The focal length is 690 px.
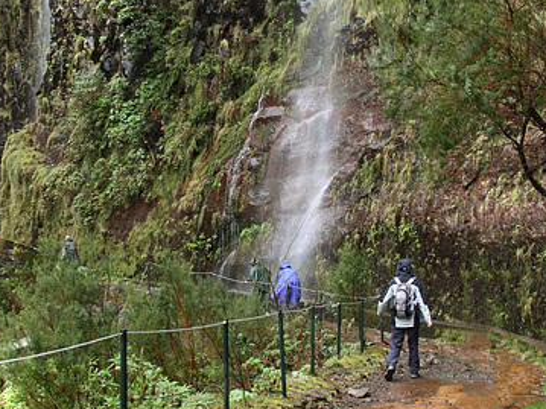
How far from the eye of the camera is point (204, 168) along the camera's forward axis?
19625 mm

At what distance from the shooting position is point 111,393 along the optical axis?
18.2 ft

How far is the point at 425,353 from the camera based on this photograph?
34.8ft

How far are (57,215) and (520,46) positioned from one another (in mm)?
20867

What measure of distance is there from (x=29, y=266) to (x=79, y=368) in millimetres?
9094

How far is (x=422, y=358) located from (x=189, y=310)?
12.9 ft

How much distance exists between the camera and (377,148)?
614 inches

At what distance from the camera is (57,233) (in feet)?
77.1

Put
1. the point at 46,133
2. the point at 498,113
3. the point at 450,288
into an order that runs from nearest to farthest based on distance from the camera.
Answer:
the point at 498,113 → the point at 450,288 → the point at 46,133

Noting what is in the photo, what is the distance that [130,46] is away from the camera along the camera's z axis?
22985mm

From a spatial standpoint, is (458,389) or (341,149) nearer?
(458,389)

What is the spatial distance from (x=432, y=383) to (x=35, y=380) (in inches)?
208

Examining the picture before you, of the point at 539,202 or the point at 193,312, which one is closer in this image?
the point at 193,312

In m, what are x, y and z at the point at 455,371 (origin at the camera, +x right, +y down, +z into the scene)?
(2.42, 2.23, 9.45)

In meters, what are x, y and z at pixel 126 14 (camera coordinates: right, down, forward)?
(-4.94, -6.43, 22.91)

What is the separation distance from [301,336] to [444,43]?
5.38 metres

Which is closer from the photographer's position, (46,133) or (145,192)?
(145,192)

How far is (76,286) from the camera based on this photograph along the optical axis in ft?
23.9

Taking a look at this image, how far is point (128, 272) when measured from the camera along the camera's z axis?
19.1 metres

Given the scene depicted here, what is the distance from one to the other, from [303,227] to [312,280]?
5.04 feet

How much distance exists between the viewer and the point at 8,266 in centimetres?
1319

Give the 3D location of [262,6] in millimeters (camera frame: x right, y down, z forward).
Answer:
(-340, -6137, 21341)

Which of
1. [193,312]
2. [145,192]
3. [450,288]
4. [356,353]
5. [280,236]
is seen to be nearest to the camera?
[193,312]
